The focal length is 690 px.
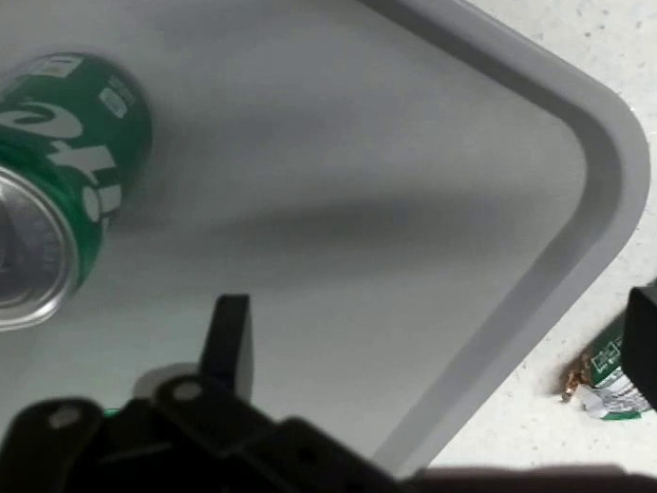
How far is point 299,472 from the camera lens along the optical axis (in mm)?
87

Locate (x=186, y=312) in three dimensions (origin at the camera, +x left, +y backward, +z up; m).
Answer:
(0.067, -0.324, -0.031)

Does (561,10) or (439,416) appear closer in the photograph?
(561,10)

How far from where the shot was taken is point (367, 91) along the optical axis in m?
0.274

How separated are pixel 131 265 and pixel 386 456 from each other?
172 mm

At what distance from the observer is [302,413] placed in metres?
0.361

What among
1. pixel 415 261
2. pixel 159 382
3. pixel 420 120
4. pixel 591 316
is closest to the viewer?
pixel 159 382

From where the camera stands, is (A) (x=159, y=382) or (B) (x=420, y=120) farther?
(B) (x=420, y=120)

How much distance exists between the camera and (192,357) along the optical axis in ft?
1.108

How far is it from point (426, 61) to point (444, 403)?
17.3 cm

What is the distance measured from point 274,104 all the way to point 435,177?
75 millimetres

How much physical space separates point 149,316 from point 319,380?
90 millimetres

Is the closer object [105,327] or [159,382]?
[159,382]

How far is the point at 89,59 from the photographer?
252 millimetres

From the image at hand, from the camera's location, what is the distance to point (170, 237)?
30.4cm

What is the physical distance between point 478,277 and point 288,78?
0.421ft

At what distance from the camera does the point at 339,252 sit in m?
0.312

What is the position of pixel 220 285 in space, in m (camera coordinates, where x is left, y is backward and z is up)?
(0.050, -0.317, -0.018)

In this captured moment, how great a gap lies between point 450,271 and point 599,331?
87 millimetres

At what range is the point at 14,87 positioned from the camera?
0.215 meters

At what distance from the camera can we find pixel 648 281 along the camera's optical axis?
1.087 feet

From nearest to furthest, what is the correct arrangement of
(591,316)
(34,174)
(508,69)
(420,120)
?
(34,174) → (508,69) → (420,120) → (591,316)

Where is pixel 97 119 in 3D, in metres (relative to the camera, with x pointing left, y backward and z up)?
(0.074, -0.219, 0.041)
